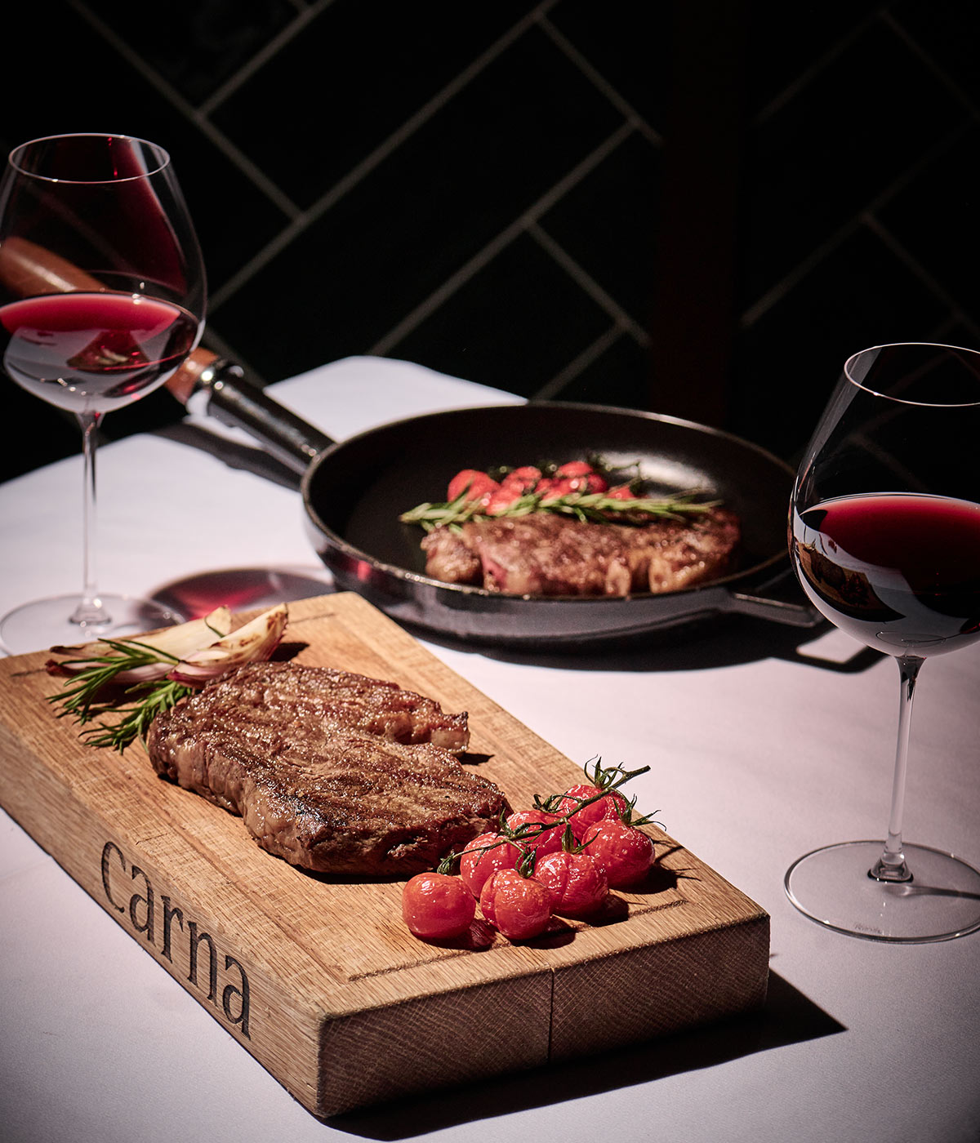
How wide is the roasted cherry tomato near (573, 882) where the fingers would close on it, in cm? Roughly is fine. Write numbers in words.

Three centimetres.

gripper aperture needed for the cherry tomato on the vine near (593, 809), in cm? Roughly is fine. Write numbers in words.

Three centimetres.

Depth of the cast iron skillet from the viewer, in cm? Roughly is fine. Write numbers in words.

One hundred thirty centimetres.

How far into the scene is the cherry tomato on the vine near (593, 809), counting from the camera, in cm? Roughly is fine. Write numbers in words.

Eighty-seven centimetres.

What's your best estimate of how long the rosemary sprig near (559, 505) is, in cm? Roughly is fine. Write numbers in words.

Seventeen centimetres.

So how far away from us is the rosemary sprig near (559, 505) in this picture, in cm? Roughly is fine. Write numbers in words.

One hundred eighteen centimetres.

